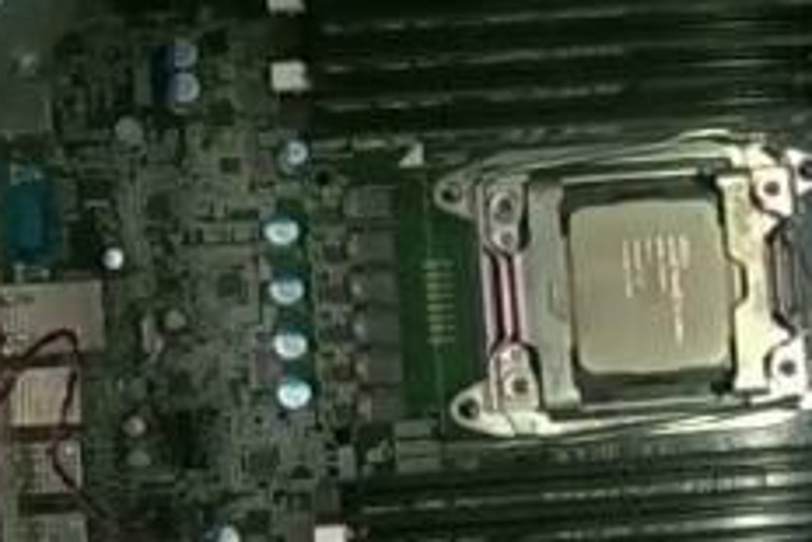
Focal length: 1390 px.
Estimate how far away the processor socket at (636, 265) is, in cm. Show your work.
Actual span ≈ 7.1 cm
Endpoints: (627, 148), (649, 423)
Apparent span = √((649 − 627)² + (423 − 148)²) = 276 px
Distance = focal length × actual span ÷ apparent span = 1390 × 7.1 ÷ 276 = 35.8 cm
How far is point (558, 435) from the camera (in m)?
0.357
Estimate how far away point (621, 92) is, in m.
0.360
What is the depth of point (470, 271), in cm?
35.8
